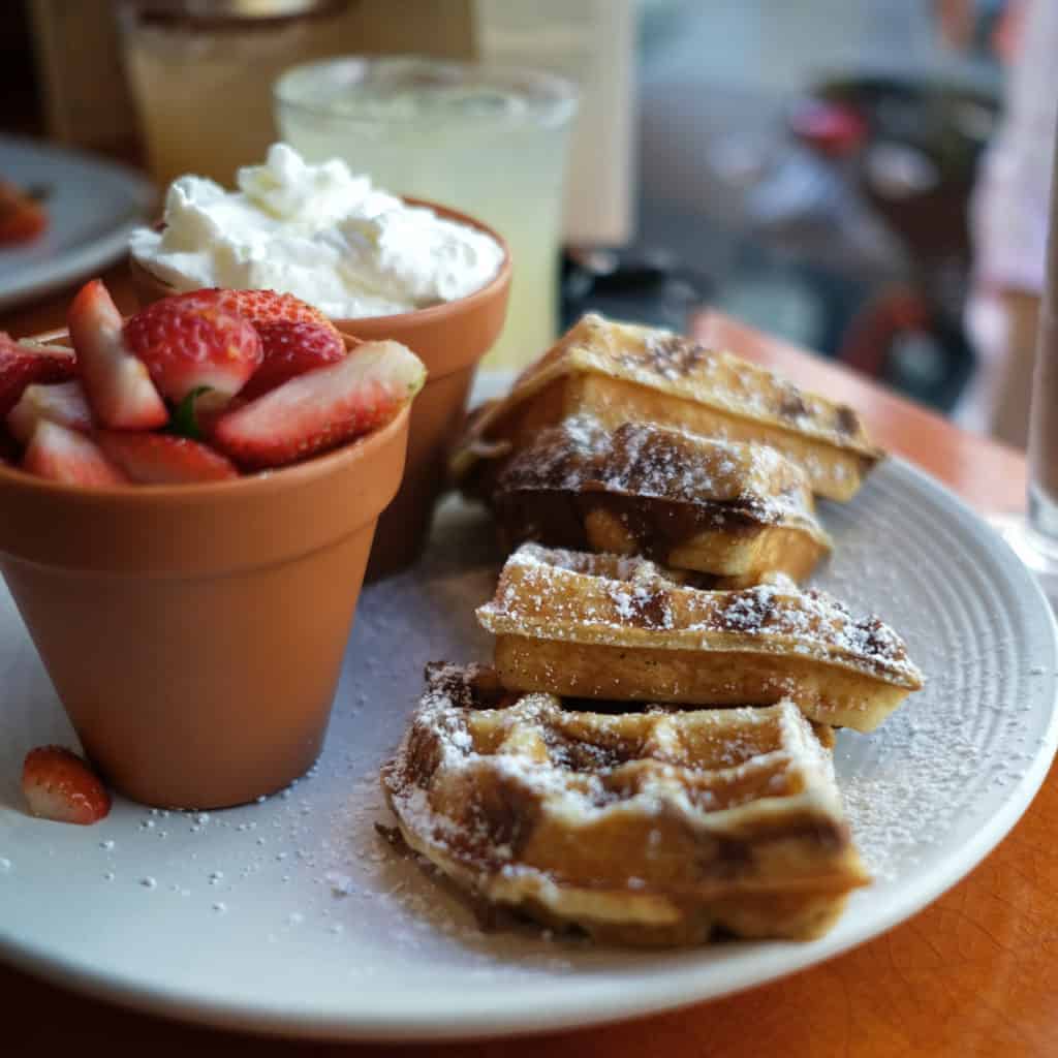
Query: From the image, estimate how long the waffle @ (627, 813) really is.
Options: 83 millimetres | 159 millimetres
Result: 83 millimetres
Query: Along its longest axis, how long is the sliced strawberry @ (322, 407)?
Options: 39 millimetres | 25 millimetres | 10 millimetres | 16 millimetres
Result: 39 millimetres
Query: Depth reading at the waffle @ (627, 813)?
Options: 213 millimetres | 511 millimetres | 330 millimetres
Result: 330 millimetres
